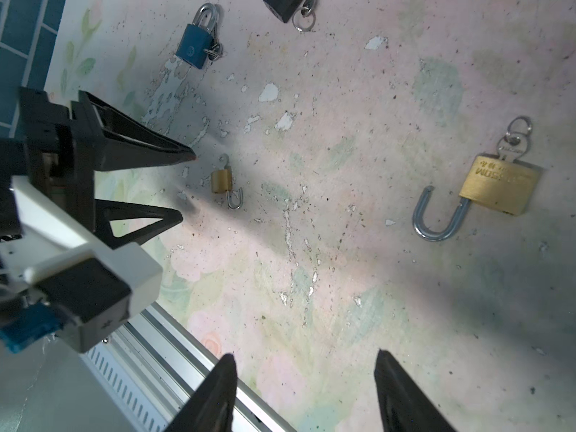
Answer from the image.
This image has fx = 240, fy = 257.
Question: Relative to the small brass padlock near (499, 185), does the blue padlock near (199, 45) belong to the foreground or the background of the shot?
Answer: the background

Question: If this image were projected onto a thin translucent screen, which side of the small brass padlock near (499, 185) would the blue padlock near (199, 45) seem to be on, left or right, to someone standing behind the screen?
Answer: right

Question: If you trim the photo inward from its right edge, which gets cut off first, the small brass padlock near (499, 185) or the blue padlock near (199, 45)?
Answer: the small brass padlock

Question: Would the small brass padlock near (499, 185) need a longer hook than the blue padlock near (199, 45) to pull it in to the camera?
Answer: no

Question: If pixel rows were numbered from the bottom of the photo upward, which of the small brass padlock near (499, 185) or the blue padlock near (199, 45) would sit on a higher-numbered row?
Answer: the blue padlock

